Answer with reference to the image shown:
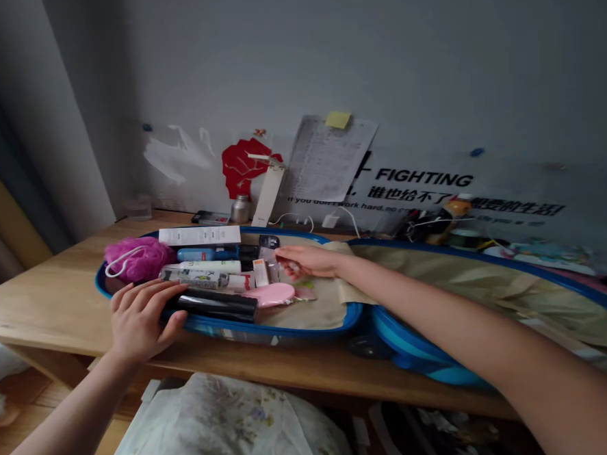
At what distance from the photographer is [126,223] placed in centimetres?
60.5

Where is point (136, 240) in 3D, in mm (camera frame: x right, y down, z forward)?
(-301, 31, 330)

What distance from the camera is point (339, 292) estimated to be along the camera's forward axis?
1.127 feet

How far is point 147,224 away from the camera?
634mm

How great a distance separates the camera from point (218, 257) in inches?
15.52

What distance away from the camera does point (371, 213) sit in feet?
2.853

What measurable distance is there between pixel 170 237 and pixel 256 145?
459mm

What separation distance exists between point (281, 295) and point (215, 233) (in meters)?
0.207

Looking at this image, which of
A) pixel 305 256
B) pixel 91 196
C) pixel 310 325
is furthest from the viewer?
pixel 91 196

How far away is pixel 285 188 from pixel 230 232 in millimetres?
379

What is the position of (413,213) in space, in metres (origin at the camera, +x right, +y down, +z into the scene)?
(0.337, -0.055, 0.823)

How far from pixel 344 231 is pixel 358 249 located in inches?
15.46

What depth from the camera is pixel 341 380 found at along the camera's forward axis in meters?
0.301

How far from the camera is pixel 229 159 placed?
0.658 meters

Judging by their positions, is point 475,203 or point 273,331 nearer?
point 273,331

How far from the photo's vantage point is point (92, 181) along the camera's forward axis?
1.579 ft

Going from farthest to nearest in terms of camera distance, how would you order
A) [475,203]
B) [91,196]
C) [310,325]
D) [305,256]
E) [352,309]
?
[475,203] > [91,196] > [305,256] > [352,309] > [310,325]

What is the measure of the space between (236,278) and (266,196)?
44.7 cm

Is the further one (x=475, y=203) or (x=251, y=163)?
(x=475, y=203)

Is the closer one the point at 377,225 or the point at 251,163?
the point at 251,163

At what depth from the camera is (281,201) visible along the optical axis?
0.750m

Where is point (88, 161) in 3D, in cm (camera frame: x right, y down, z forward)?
(-54.8, -23.5, 45.0)

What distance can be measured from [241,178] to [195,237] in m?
0.393
